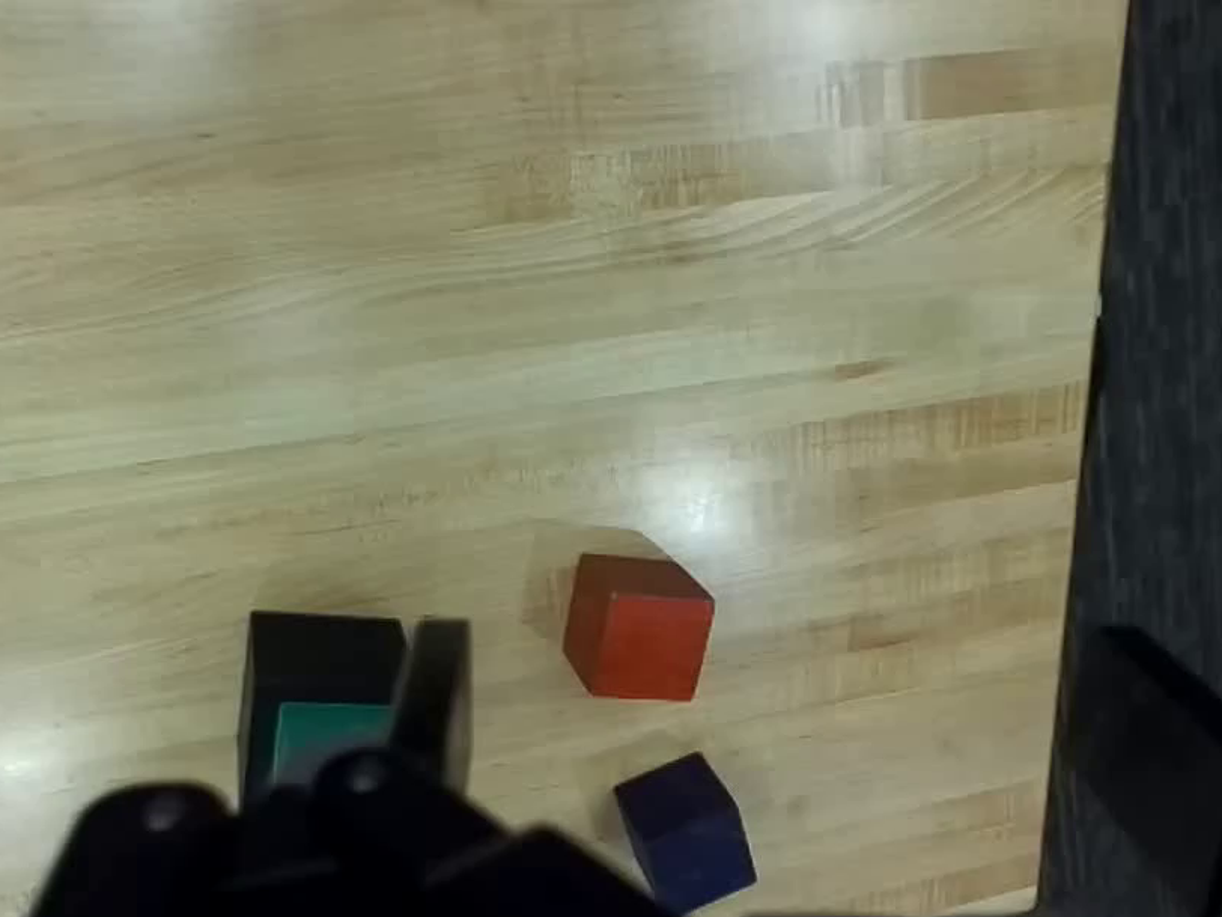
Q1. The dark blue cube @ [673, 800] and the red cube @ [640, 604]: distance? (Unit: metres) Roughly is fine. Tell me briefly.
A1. The distance is about 0.13 metres.

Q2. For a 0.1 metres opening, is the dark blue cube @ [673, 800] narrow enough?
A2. Yes

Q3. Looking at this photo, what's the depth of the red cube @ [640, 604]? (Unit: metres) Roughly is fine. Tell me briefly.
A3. Roughly 0.48 metres.

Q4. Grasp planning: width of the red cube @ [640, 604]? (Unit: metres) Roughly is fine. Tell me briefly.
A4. The red cube @ [640, 604]: about 0.07 metres.

